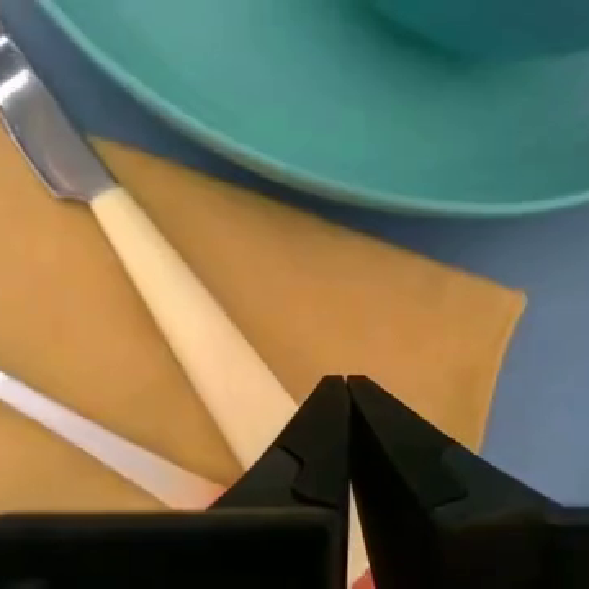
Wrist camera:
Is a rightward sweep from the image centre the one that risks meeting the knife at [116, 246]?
no
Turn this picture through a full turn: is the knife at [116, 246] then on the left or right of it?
left
